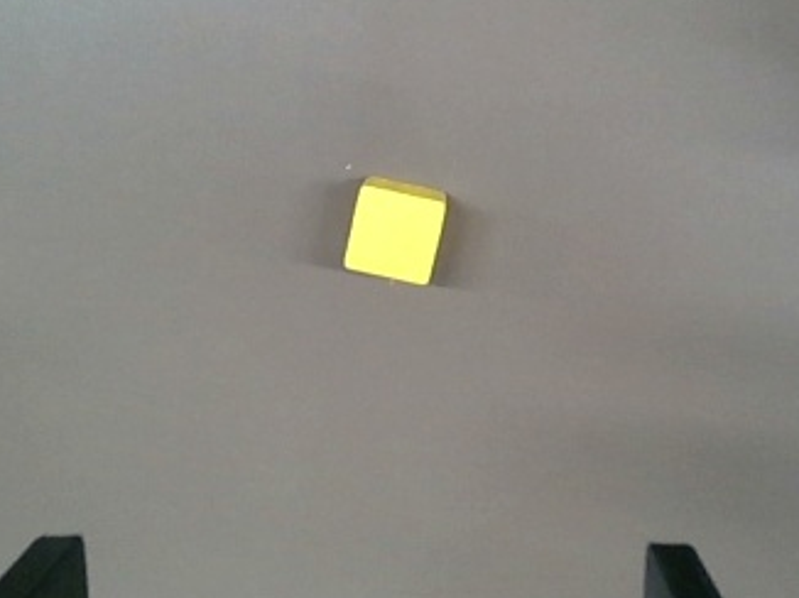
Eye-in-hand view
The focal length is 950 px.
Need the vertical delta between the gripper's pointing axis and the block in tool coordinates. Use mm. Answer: A correction of 8 millimeters up.
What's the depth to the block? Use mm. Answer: Somewhere near 536 millimeters.
